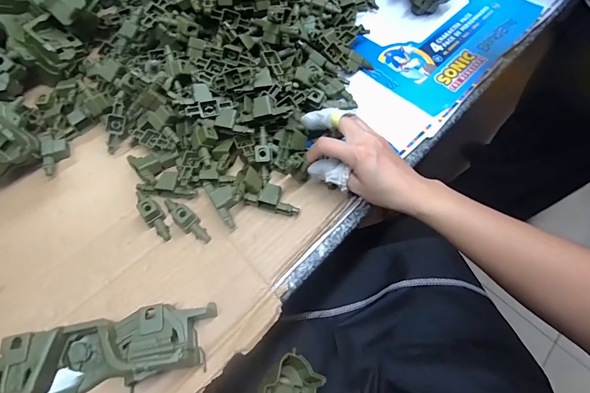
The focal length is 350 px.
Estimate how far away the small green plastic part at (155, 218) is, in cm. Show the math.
Opposite edges: (137, 190), (170, 239)
Real size ≈ 6.2 cm
Size in pixels = sqrt((170 - 137)^2 + (239 - 190)^2) = 59 px
Distance from the camera = focal length * real size / size in pixels = 350 * 6.2 / 59 = 36.8 cm
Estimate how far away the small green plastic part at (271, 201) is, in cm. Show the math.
Opposite edges: (244, 193), (299, 210)
Real size ≈ 6.3 cm
Size in pixels = sqrt((299 - 244)^2 + (210 - 193)^2) = 58 px
Distance from the camera = focal length * real size / size in pixels = 350 * 6.3 / 58 = 38.0 cm
